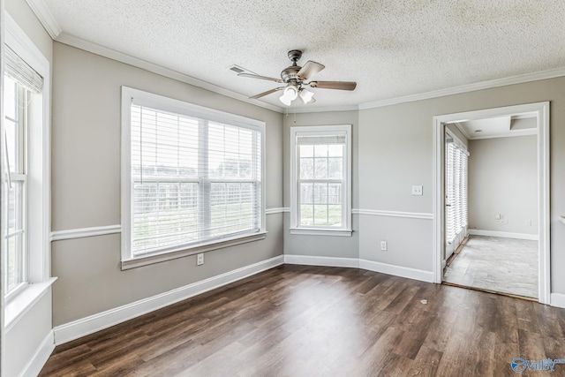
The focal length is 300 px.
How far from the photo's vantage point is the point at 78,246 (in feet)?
8.04

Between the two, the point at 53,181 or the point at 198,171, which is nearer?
the point at 53,181

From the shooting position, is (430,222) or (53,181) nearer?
(53,181)

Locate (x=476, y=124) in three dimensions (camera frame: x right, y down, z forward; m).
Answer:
(3.69, -1.21, 5.74)

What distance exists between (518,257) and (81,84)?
6.48 meters

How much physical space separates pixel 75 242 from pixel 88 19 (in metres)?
1.69

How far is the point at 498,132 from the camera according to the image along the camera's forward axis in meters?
6.57

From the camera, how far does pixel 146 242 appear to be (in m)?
2.93

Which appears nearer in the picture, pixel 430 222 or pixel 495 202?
pixel 430 222

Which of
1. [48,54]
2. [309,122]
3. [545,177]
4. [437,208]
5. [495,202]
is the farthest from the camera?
[495,202]

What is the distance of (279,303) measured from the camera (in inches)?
124

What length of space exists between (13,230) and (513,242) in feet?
25.7

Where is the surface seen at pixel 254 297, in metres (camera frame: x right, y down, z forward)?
(-0.30, 1.20, 3.30)

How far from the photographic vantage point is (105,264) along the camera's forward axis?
2617 mm

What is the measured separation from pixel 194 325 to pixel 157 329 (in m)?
0.31

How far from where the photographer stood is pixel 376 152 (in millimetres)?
4262

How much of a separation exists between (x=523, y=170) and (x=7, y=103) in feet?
27.3

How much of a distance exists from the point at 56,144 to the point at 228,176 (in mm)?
1810

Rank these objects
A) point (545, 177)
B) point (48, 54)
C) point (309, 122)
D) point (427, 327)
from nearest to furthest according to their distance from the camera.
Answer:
point (48, 54), point (427, 327), point (545, 177), point (309, 122)

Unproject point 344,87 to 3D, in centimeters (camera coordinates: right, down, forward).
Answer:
(54, -87, 259)

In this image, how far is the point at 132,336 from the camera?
246cm

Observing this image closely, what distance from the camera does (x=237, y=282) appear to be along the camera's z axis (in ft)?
12.4

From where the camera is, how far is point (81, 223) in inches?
97.3
